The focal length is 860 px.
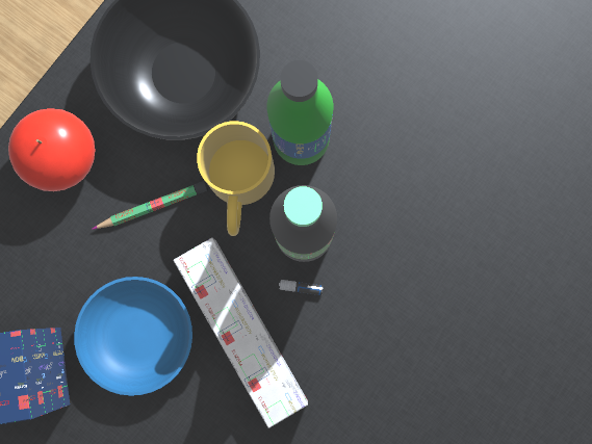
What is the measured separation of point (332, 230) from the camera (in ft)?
2.49

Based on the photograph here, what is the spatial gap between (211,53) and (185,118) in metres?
0.08

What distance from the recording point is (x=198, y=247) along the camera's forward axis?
0.86 m

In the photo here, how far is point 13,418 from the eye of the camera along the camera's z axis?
76.2cm

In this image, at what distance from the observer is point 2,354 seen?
2.519 ft

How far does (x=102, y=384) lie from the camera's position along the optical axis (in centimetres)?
86.0

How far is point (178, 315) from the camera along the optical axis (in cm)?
88.1

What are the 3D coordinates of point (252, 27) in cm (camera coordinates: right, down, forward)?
(-4.4, -19.5, 86.4)

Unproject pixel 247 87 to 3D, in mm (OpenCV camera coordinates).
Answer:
(-50, -137, 883)

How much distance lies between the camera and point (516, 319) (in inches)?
35.05

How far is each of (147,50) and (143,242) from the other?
20.4cm

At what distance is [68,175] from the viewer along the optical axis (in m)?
0.85

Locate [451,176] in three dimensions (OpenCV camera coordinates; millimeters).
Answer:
(164, -48, 907)

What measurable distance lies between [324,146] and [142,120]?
0.19 meters

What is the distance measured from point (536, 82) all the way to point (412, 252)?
0.23m

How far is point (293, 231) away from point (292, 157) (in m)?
0.16

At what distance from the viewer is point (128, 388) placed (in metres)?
0.87
